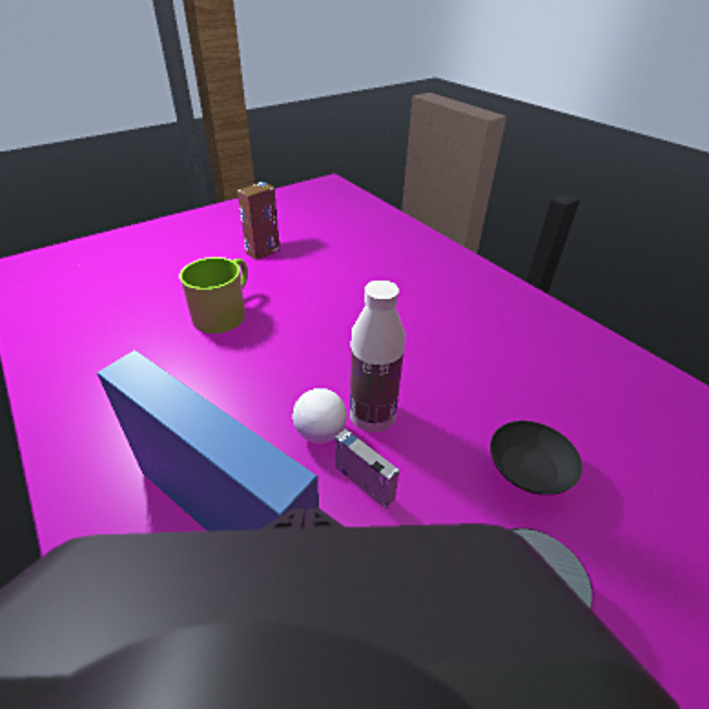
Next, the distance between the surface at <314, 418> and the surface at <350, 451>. 2.1 inches
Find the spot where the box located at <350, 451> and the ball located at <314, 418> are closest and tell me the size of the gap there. 0.6 inches
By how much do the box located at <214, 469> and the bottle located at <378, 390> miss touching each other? 5.7 inches
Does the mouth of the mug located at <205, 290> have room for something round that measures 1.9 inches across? yes
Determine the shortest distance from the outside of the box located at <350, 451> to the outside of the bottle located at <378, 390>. 1.7 inches
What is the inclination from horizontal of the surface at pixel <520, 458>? 0 degrees
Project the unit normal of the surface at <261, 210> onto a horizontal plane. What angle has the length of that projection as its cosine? 0 degrees
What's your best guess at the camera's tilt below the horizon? 42 degrees
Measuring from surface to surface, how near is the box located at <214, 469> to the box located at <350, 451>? 3.3 inches
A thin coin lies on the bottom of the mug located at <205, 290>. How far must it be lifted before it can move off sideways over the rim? 2.7 inches
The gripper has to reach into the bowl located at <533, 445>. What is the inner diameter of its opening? 3.3 inches
